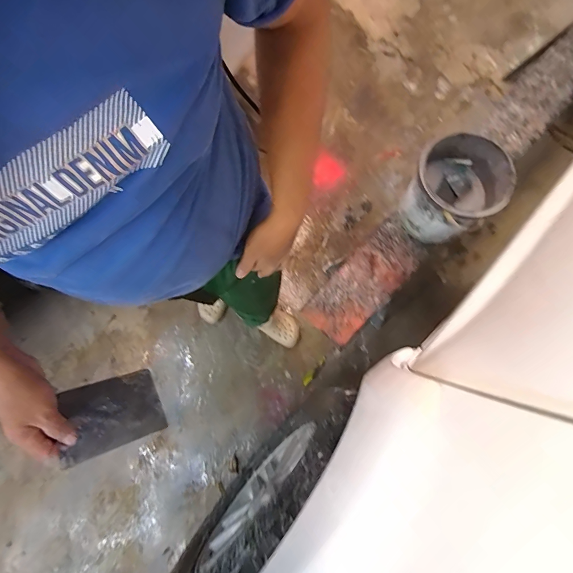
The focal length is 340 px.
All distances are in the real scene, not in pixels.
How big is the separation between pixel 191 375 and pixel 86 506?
0.61 metres

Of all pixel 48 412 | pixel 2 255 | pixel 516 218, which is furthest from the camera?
pixel 516 218

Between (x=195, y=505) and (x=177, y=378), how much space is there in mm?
472

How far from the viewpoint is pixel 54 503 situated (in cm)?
124.7

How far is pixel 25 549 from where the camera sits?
1.25m

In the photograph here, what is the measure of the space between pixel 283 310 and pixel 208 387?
0.43m

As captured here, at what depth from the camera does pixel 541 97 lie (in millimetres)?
1201

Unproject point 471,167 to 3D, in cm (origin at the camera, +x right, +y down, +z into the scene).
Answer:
(53.5, -34.5, 99.1)

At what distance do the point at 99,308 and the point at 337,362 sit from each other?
40.34 inches

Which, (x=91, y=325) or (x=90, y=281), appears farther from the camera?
(x=91, y=325)

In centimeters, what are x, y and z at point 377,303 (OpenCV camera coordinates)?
(27.1, 5.1, 101.7)

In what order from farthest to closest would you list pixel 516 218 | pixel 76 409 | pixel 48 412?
pixel 516 218 → pixel 76 409 → pixel 48 412

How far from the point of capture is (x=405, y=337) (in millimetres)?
1383

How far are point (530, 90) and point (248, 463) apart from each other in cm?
167.2

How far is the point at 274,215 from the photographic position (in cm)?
47.7

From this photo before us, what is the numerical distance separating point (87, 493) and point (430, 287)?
5.191 ft

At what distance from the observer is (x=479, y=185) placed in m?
1.00

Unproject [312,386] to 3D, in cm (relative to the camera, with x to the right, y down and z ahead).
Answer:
(10.4, 39.5, 134.7)

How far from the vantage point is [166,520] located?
50.83 inches

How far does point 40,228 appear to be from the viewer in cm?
25.7

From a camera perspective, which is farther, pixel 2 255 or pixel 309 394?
pixel 309 394

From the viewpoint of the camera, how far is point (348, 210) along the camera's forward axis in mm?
1552
